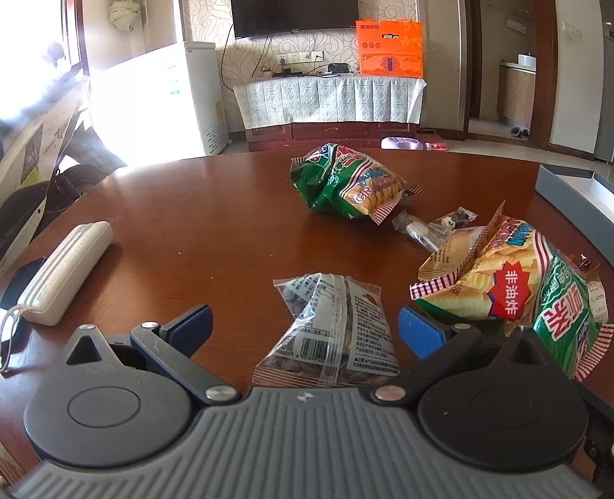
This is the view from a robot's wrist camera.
From the camera, how far is the spot at pixel [261, 236]?
Answer: 0.29 m
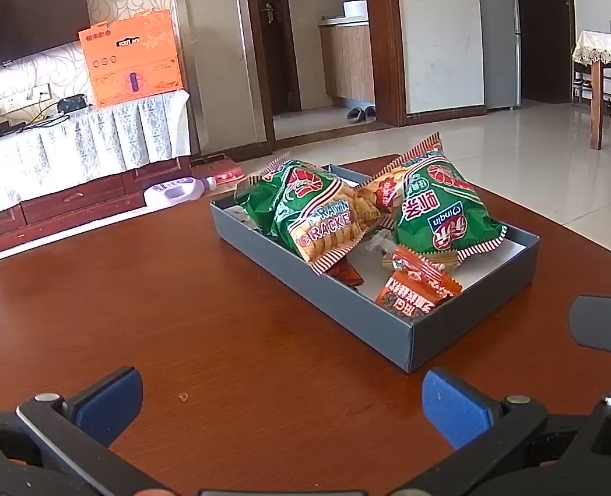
From the camera, how far is the spot at pixel [295, 53]?
Answer: 3.64 m
